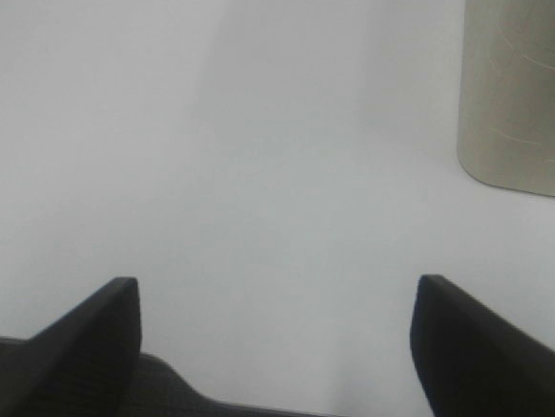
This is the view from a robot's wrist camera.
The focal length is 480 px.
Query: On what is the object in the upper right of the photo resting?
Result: On a pale, smooth surface
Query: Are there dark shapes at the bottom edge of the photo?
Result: Yes, there are dark shapes in both lower corners of the photo.
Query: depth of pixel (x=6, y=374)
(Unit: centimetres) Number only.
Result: 7.6
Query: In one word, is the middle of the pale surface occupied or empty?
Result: Empty
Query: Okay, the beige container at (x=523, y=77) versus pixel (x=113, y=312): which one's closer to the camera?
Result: pixel (x=113, y=312)
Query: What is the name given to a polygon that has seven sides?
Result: A heptagon
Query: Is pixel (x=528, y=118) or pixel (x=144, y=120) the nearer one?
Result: pixel (x=528, y=118)
